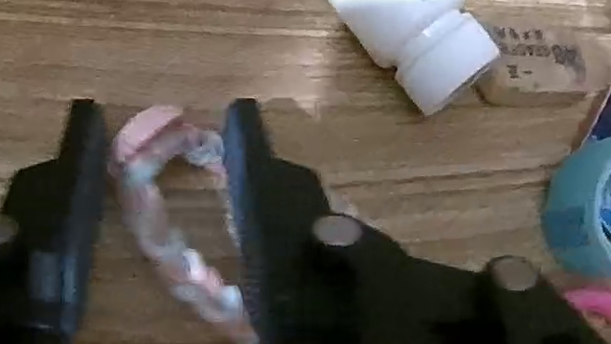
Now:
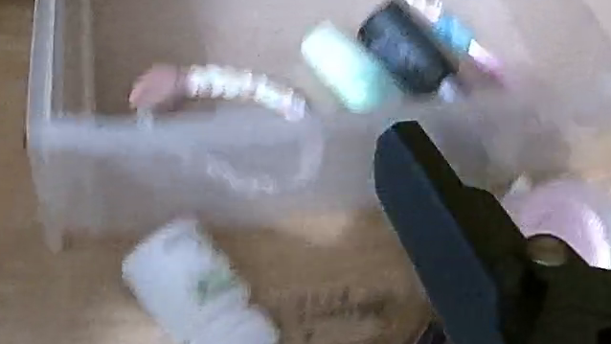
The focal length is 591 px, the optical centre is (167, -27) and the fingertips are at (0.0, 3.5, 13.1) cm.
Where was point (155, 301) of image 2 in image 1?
[360, 0]
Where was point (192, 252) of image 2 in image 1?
out of view
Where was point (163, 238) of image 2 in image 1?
out of view
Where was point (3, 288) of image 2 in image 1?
out of view
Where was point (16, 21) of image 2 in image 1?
out of view
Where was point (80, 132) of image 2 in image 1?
out of view
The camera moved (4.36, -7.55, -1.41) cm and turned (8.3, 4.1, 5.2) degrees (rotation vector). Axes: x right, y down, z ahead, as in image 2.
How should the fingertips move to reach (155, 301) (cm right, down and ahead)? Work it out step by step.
Match in image 1: (360, 0)
Lens distortion: too large to triangulate
Depth ≈ 15.7 cm
Right of the camera ≈ -0.3 cm
Down from the camera ≈ 9.8 cm
From the fingertips = (right, down, depth) − fingertips = (-0.3, 9.8, 15.7) − (0.0, 3.5, 13.1) = (-0.3, 6.3, 2.6) cm
If I closed now, would that point be between the fingertips? no
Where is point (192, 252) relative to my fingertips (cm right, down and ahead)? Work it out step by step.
Match in image 1: out of view, so can't triangulate
Depth ≈ 16.2 cm
Right of the camera ≈ 0.7 cm
Down from the camera ≈ 8.3 cm
From the fingertips = (right, down, depth) − fingertips = (0.7, 8.3, 16.2) − (0.0, 3.5, 13.1) = (0.7, 4.8, 3.1) cm
If I closed now, would that point be between the fingertips? no
